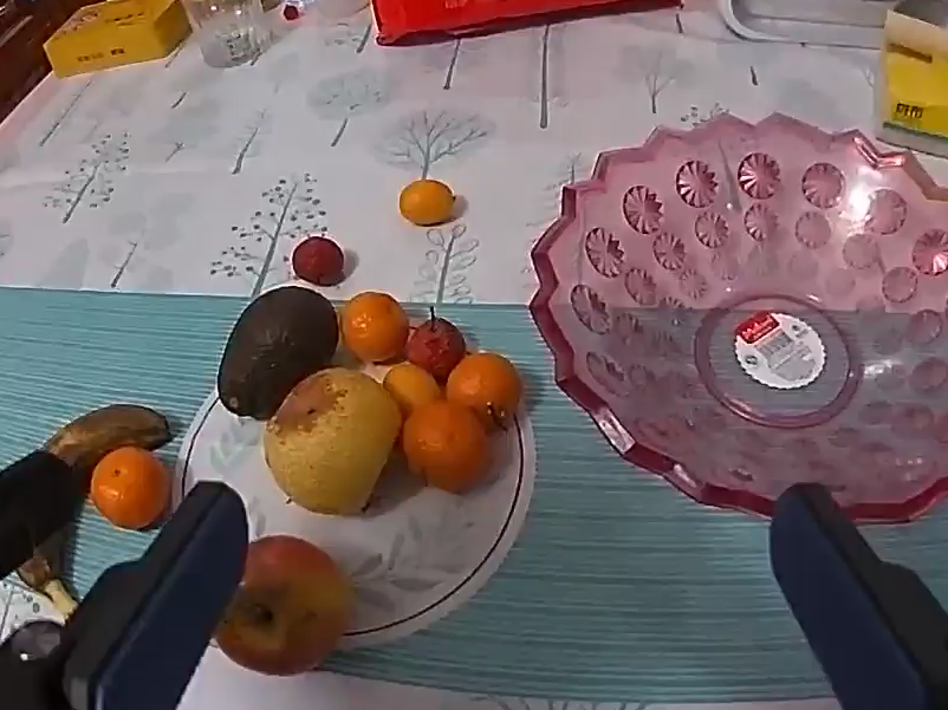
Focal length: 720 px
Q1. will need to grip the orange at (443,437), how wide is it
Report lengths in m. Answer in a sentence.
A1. The physical width of the orange at (443,437) comes out to 0.044 metres.

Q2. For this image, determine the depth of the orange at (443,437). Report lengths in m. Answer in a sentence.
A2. In camera coordinates, the orange at (443,437) has a depth of 0.334 metres.

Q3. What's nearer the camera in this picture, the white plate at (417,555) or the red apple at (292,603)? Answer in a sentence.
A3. The white plate at (417,555) and the red apple at (292,603) differ in depth, and the closer of them is the red apple.

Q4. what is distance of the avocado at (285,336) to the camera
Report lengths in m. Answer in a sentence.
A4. The photo places the avocado at (285,336) at a depth of 0.376 metres.

